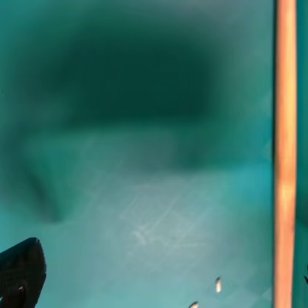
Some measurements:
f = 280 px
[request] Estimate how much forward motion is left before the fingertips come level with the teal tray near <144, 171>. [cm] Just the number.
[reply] 1.9
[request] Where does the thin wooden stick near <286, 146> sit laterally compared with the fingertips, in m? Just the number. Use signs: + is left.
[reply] -0.039
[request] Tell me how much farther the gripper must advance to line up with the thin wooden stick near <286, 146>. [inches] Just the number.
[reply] 0.7
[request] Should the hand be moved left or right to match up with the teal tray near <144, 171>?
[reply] left
